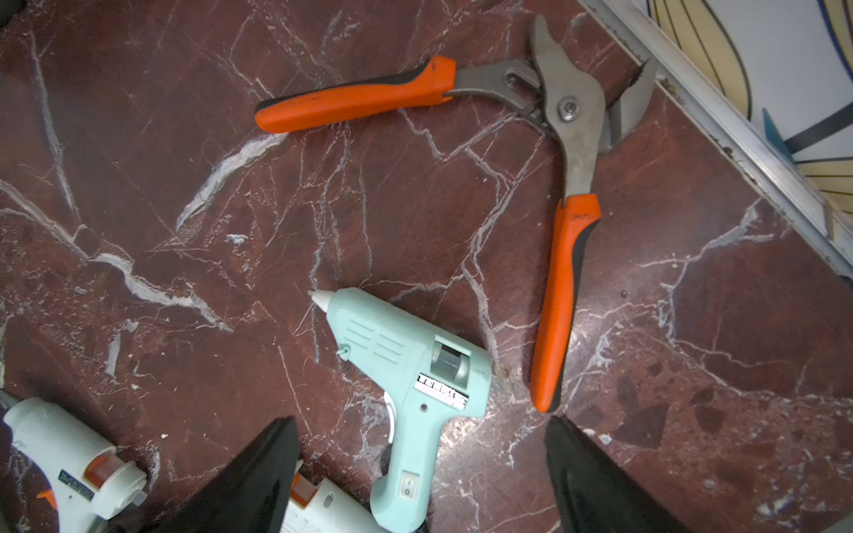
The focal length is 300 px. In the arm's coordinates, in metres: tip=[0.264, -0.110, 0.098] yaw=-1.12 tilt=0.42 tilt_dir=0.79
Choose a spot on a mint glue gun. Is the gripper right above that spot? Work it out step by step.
Mint glue gun: pixel (431, 371)
Where the gripper would land: (439, 354)
Offset right in the image ≈ -0.004 m
Offset up in the image ≈ -0.009 m
Image right, in the arm's axes = (cos(yaw), sin(yaw)) = (cos(-1.12), sin(-1.12)) = (0.436, -0.900)
Image up, in the arm's axes = (-sin(yaw), cos(yaw)) = (0.900, 0.436)
Move = offset right × image right + offset up × image up = -0.004 × (0.436, -0.900) + (-0.009) × (0.900, 0.436) = (-0.010, 0.000) m
Goal = tip + move = (0.264, -0.110) + (-0.010, 0.000) = (0.254, -0.110) m
Length of the move = √((-0.010)² + 0.000²) = 0.010 m
Lined up (within 0.02 m)? 0.010 < 0.02, so yes
